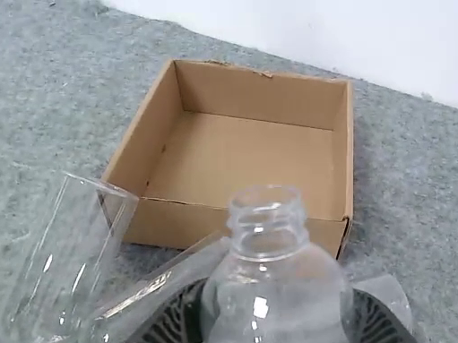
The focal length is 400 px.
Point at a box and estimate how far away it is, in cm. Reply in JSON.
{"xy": [157, 142], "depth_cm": 32.6}
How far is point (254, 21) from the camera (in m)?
0.447
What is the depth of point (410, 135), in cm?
38.7
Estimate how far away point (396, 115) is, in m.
0.408
